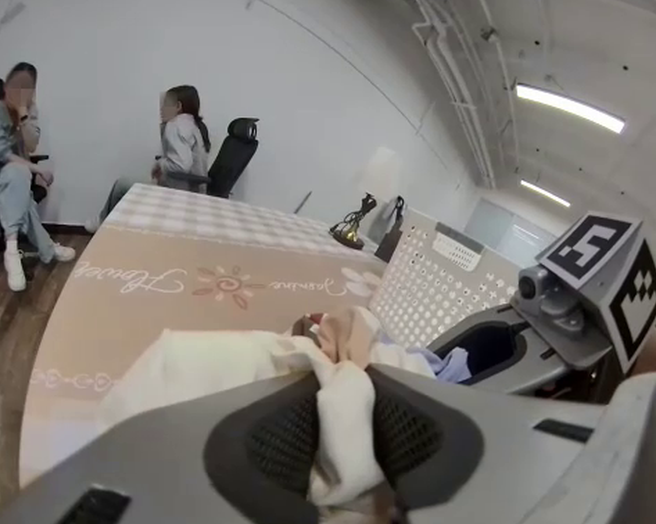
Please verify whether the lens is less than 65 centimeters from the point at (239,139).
no
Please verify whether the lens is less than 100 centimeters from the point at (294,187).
no
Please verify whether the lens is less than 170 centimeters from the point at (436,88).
no
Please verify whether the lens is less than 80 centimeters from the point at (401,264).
yes
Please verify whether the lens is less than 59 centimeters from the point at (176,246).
yes
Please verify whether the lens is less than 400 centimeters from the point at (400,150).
yes
